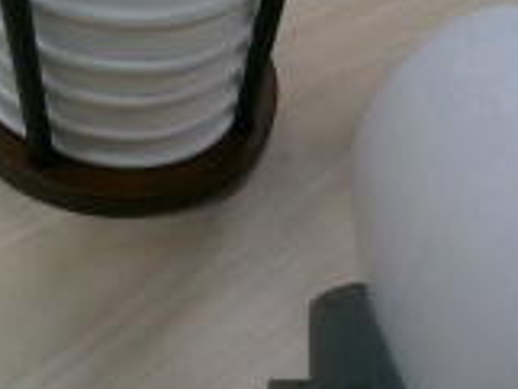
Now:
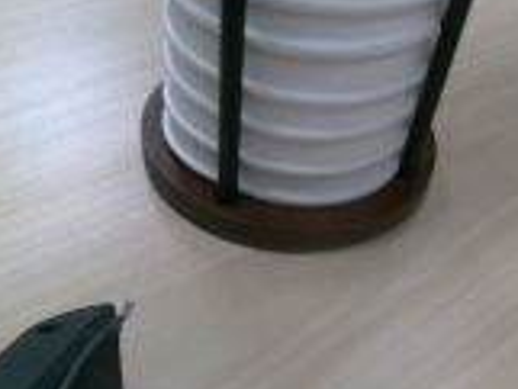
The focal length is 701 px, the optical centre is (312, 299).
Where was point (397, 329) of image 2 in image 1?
[224, 302]
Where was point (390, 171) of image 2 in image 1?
[223, 128]
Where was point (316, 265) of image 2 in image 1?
[144, 230]
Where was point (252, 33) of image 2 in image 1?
out of view
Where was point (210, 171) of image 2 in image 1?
[21, 130]
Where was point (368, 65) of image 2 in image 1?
[182, 33]
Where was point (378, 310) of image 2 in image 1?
[205, 281]
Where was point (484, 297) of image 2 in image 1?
[316, 264]
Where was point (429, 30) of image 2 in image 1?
out of view
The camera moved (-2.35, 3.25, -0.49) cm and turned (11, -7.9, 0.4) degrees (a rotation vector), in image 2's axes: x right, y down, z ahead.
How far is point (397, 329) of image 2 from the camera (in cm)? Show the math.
Same point in image 1: (224, 302)
Lens distortion: small
Without the rotation = (224, 302) rotated by (-11, 7.9, -0.4) degrees = (321, 438)
Disparity in y = 438 - 329 = 109 px
Pixels from centre = 438 - 299 = 139 px
Depth = (focal length * move down - pixels from centre * move ahead) / disparity = (701 * 3.25 - 139 * (-0.49)) / 109 = (2278.25 - (-68.11)) / 109 = 2346.36 / 109 = 21.5 cm
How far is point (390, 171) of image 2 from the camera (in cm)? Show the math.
Same point in image 1: (223, 128)
Lens distortion: small
Without the rotation = (223, 128) rotated by (-11, 7.9, -0.4) degrees = (321, 267)
Disparity in y = 267 - 171 = 96 px
Pixels from centre = 267 - 299 = -32 px
Depth = (focal length * move down - pixels from centre * move ahead) / disparity = (701 * 3.25 - (-32) * (-0.49)) / 96 = (2278.25 - 15.68) / 96 = 2262.57 / 96 = 23.6 cm
